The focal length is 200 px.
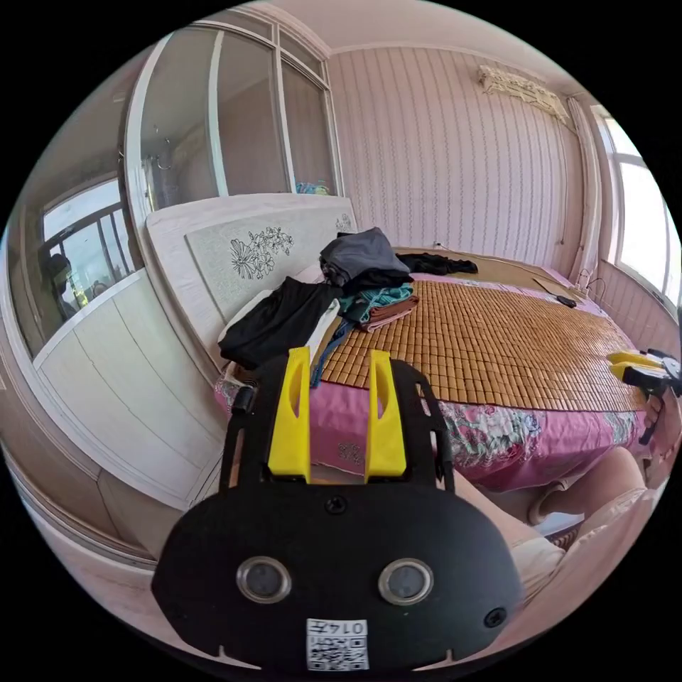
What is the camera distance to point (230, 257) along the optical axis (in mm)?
825

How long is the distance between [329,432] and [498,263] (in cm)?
231.8

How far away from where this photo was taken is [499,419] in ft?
1.48

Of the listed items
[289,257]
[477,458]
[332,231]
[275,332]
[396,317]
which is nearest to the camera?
[477,458]

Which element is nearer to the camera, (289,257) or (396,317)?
(396,317)

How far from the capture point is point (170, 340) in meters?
0.68

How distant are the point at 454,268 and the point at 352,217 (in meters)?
1.60

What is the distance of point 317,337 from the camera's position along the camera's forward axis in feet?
2.16

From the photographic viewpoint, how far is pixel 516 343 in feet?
2.25

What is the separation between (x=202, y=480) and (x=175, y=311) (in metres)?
0.98

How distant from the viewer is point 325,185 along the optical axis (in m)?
2.20

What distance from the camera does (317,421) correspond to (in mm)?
619

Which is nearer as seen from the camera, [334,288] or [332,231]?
[334,288]

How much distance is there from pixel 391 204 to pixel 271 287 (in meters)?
2.11

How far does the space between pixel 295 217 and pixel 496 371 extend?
1.54 meters

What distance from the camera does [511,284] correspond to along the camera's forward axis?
1.20m

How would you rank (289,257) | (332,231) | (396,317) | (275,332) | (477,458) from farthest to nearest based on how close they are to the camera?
1. (332,231)
2. (289,257)
3. (396,317)
4. (275,332)
5. (477,458)

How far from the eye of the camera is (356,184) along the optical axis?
2.17 meters

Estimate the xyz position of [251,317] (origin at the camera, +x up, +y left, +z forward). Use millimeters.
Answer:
(119, 362, 726)

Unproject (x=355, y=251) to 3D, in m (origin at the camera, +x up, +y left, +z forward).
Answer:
(0.425, -0.048, 0.828)

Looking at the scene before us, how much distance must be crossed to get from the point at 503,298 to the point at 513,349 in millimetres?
579

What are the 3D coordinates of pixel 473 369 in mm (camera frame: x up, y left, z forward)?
(-78, -456, 619)
